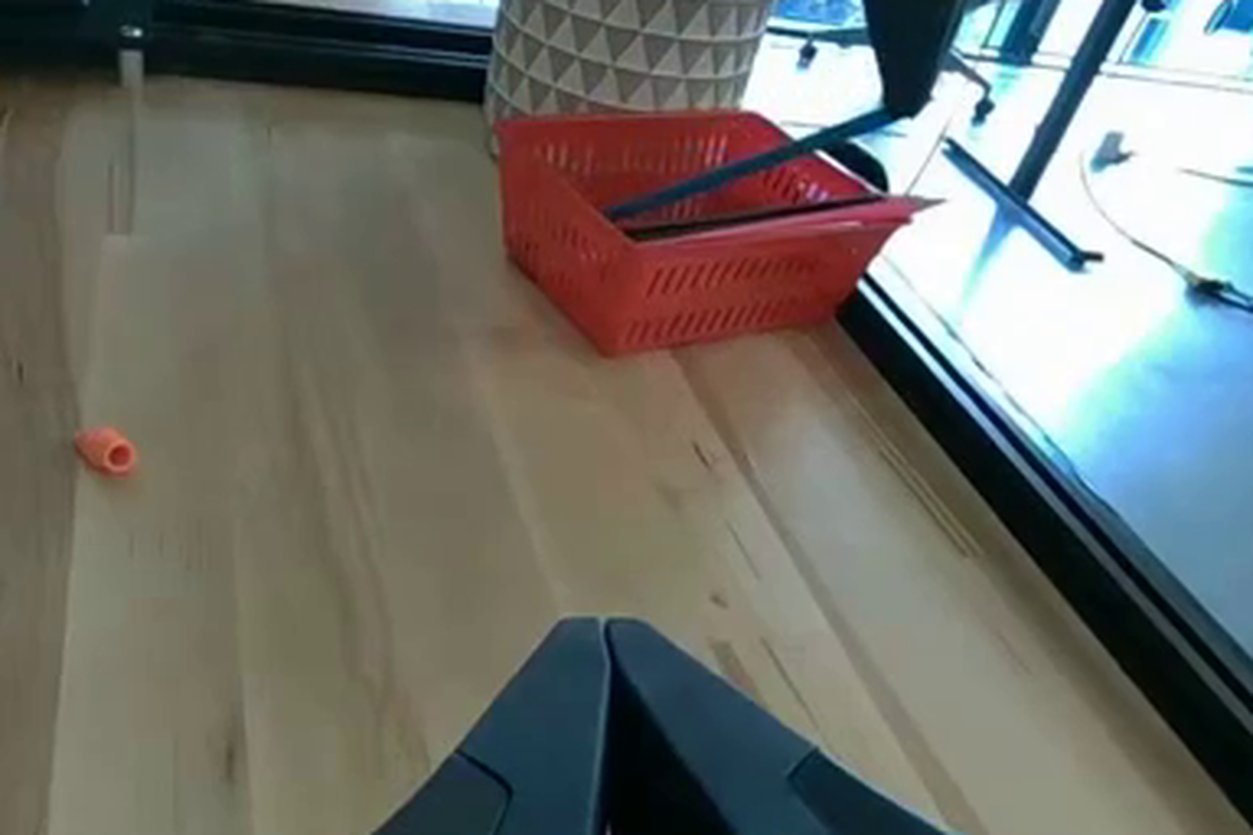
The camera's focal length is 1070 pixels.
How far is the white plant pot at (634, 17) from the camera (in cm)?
50.8
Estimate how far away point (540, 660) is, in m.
0.095
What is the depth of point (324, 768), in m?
0.257
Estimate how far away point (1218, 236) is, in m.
3.171
